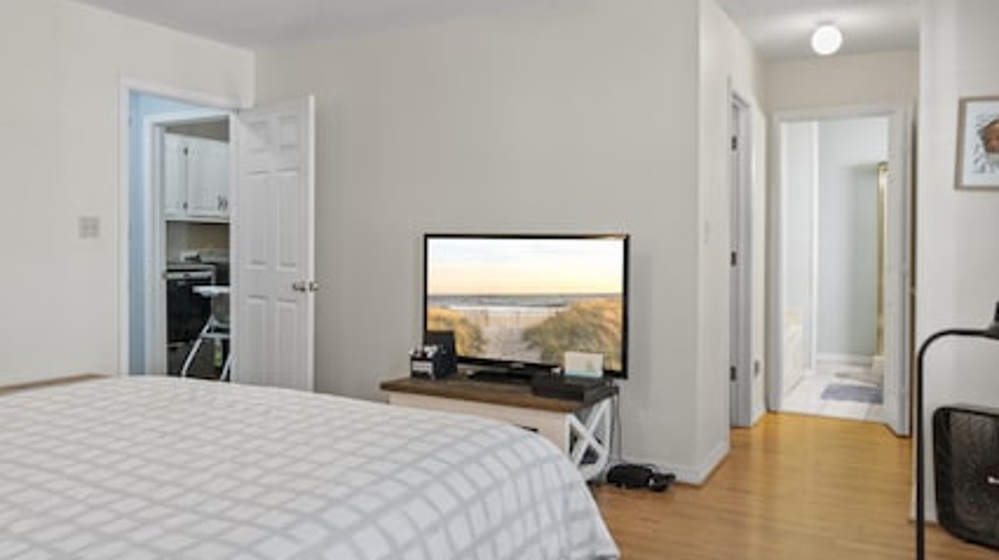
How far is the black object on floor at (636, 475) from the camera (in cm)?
367.4
